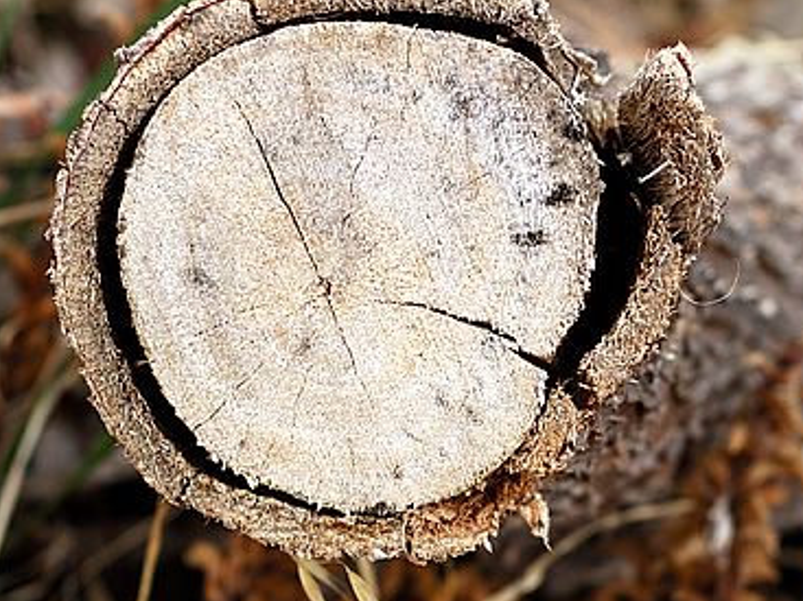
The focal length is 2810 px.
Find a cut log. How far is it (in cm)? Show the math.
Location: (373, 254)
Opposite edges: (77, 352), (714, 136)
Size in pixels = sqrt((714 - 77)^2 + (352 - 136)^2) = 673 px
Physical size ≈ 9.3 cm
Distance = focal length * physical size / size in pixels = 2810 * 9.3 / 673 = 38.8 cm
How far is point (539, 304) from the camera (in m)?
0.39
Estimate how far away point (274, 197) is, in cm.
38.8
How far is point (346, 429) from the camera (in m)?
0.39
